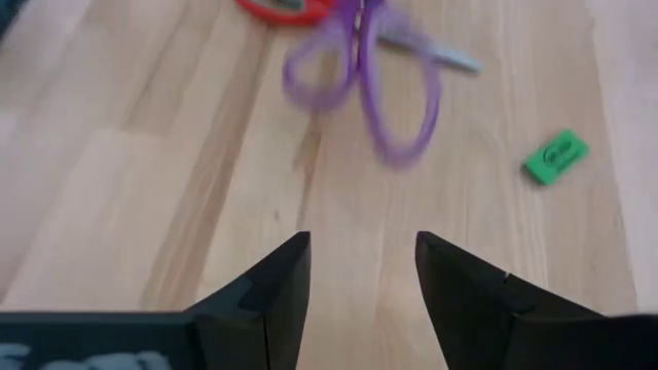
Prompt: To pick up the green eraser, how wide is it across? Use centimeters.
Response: Somewhere near 1.8 cm.

